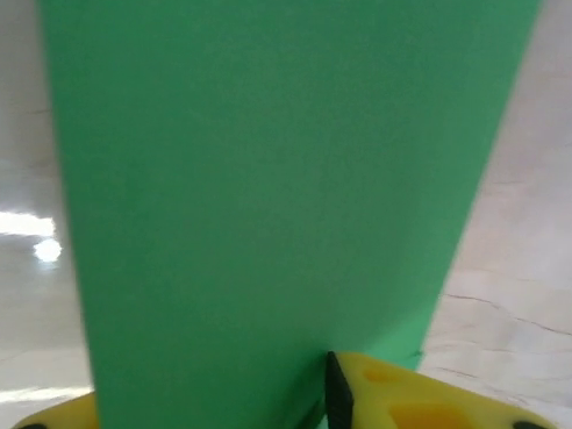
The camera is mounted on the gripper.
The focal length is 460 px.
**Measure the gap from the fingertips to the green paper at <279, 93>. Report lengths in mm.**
56

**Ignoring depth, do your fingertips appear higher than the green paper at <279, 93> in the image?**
no

